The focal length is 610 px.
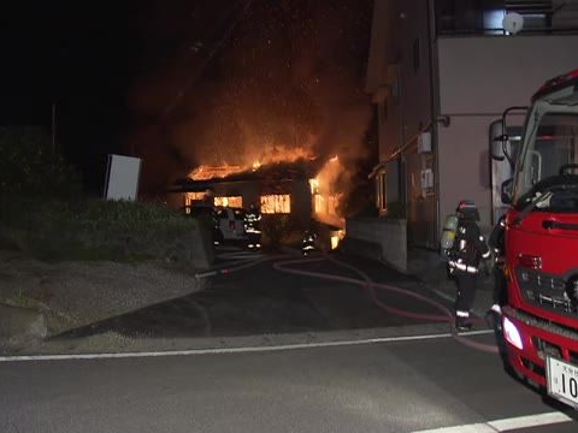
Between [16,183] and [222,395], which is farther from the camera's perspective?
[16,183]

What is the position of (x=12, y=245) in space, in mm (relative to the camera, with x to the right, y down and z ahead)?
(-5292, 565, 11578)

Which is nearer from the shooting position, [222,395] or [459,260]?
[222,395]

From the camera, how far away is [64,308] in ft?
26.9

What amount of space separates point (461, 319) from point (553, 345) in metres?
3.53

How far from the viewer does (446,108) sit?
40.4 feet

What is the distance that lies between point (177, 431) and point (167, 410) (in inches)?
17.4

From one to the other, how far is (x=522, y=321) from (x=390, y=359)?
2.18 meters

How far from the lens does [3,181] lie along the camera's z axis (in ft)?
40.7

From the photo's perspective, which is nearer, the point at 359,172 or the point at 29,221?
the point at 29,221

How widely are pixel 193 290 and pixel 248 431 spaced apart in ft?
20.3

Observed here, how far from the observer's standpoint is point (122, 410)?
15.4 ft

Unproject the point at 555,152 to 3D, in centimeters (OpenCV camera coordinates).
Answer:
(228, -55, 522)

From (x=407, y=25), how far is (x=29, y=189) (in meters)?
10.3

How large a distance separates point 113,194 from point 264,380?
9754 mm

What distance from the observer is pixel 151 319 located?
8.10 meters

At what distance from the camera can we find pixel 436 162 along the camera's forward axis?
1261 centimetres

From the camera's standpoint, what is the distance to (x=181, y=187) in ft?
120

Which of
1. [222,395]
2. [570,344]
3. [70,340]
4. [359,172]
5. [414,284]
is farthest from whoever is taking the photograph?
[359,172]

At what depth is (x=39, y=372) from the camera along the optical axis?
5.71m

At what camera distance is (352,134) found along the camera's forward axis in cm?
3112

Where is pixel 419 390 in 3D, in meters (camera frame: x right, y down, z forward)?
(1.12, 1.49, 5.21)

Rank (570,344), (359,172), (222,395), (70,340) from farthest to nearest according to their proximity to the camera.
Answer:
(359,172) > (70,340) > (222,395) > (570,344)
